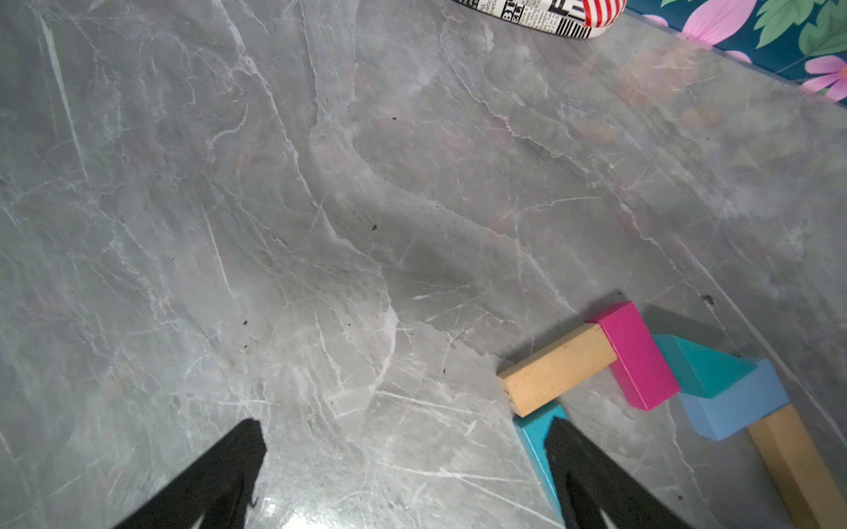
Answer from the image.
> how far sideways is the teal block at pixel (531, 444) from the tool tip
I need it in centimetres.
right 7.3cm
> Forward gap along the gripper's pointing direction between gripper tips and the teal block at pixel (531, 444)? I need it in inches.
around 2.1in
